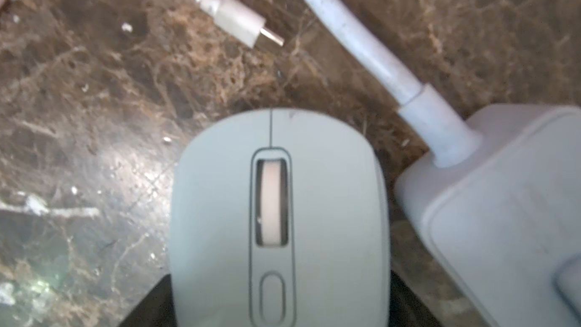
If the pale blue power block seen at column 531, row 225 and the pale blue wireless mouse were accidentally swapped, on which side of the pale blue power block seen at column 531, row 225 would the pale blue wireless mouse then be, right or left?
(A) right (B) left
(A)
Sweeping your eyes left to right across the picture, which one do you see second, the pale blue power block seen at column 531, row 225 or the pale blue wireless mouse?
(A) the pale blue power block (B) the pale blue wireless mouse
(A)
